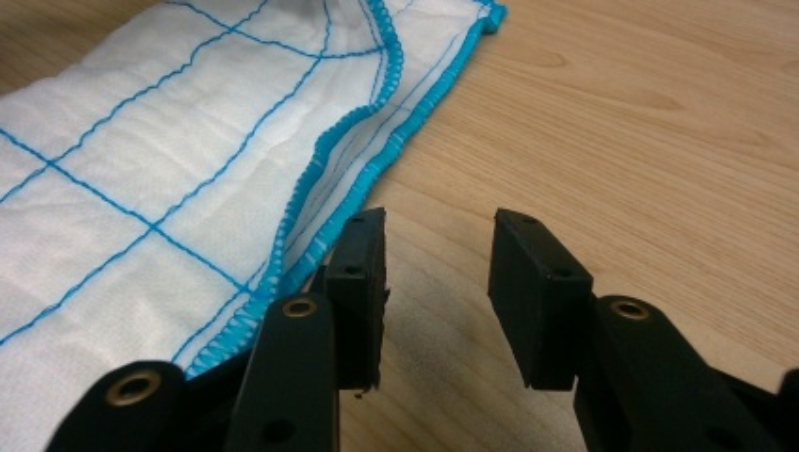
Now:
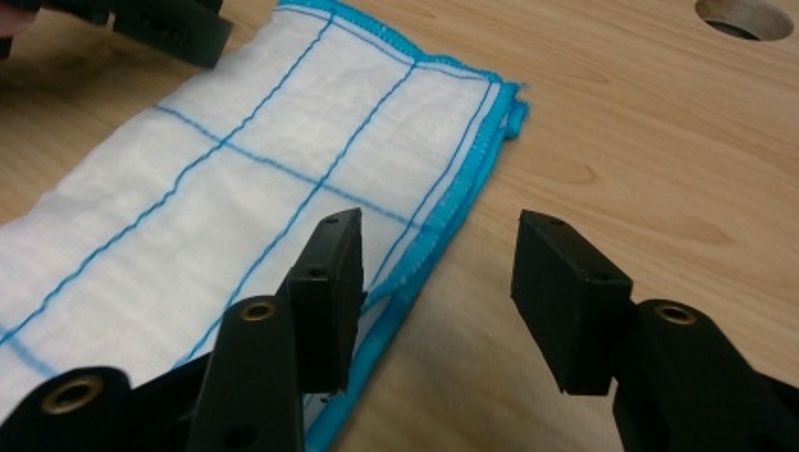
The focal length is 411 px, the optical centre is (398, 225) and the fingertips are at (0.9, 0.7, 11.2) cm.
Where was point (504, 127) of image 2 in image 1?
[484, 20]
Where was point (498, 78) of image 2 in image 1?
out of view
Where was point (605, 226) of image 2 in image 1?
[572, 96]
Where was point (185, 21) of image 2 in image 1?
out of view
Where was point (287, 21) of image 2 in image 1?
out of view
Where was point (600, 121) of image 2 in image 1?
[570, 22]
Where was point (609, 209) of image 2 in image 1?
[577, 85]
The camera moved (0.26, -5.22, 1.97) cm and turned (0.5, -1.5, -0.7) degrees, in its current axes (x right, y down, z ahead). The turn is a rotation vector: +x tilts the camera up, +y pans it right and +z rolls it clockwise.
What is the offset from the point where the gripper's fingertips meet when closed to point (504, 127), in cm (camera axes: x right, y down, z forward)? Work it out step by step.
In image 1: (484, 20)
Lens distortion: small
Without the rotation = (484, 20) rotated by (-0.5, 1.5, 0.7) degrees = (497, 24)
Shift in y = 24 − 127 = -103 px
Pixels from centre = 24 − 225 = -201 px
Depth = (focal length × move down − pixels from centre × move ahead) ÷ shift = (411 × (-5.22) − (-201) × 1.97) ÷ (-103) = (-2145.42 − (-395.97)) ÷ (-103) = -1749.45 ÷ (-103) = 17.0 cm
Right of the camera = (x − centre x) × depth ÷ focal length = (504 − 398) × 17.0 ÷ 411 = 4.4 cm
Down from the camera = (y − centre y) × depth ÷ focal length = (127 − 225) × 17.0 ÷ 411 = -4.1 cm
Offset = (right, down, depth) − fingertips = (4.4, -4.1, 17.0) − (0.9, 0.7, 11.2) = (3.5, -4.8, 5.8) cm
Would the fingertips close on that exact spot? no
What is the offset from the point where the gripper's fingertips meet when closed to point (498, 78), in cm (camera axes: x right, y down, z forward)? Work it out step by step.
In image 1: out of view, so can't triangulate
Depth by eye ≈ 17.9 cm
Right of the camera = (x − centre x) × depth ÷ focal length = (498 − 398) × 17.9 ÷ 411 = 4.4 cm
Down from the camera = (y − centre y) × depth ÷ focal length = (78 − 225) × 17.9 ÷ 411 = -6.4 cm
Offset = (right, down, depth) − fingertips = (4.4, -6.4, 17.9) − (0.9, 0.7, 11.2) = (3.5, -7.1, 6.7) cm
Would the fingertips close on that exact spot? no
